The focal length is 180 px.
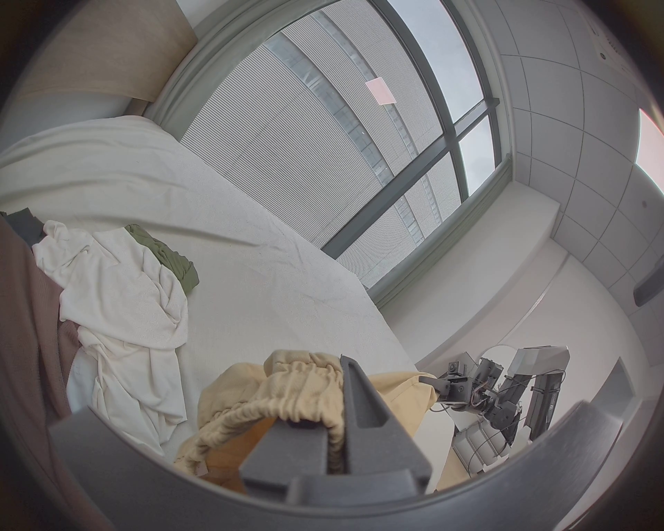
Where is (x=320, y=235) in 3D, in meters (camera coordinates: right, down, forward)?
(-0.099, -0.250, 1.501)

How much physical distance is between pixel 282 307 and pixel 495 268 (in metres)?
2.280

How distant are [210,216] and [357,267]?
1387 mm

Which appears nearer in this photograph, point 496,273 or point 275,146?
point 275,146

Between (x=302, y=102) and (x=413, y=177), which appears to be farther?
(x=413, y=177)

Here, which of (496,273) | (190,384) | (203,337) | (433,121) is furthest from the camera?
(496,273)

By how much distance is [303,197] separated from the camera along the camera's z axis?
1240mm

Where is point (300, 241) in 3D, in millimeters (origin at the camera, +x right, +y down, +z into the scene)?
(-193, -147, 1095)

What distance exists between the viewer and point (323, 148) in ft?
3.519

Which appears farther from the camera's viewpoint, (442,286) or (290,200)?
(442,286)

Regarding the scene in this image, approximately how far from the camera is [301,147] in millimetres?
1017

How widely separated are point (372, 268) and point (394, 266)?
306mm

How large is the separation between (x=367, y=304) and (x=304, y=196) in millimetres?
899

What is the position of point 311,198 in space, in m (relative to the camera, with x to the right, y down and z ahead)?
(-0.150, -0.496, 1.268)

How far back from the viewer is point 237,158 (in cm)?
89.7

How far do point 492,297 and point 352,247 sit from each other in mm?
1642

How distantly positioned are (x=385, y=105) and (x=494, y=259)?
1.950 m

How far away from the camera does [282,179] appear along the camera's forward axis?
1.099 metres

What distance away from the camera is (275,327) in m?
0.394

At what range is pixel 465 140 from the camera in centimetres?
130.0

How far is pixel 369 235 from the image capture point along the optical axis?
1.577 m

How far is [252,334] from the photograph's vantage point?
328 millimetres

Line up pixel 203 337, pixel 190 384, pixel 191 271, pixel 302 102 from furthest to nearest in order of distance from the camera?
pixel 302 102
pixel 191 271
pixel 203 337
pixel 190 384
